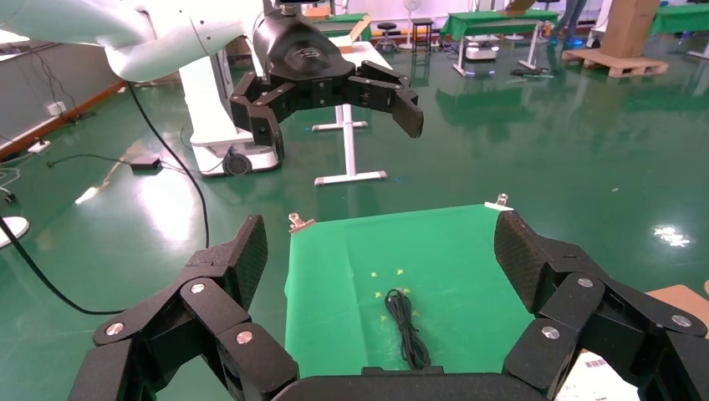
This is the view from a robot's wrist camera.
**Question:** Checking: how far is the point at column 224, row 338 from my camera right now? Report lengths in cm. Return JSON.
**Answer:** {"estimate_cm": 8}

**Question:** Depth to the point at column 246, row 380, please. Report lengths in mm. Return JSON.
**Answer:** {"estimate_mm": 75}

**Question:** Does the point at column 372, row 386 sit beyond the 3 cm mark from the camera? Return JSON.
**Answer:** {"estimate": true}

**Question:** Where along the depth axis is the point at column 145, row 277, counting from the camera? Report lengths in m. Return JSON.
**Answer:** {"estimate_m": 1.06}

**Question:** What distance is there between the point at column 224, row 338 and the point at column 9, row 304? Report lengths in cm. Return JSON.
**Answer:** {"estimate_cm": 120}

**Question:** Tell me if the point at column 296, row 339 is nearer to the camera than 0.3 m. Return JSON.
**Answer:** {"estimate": false}

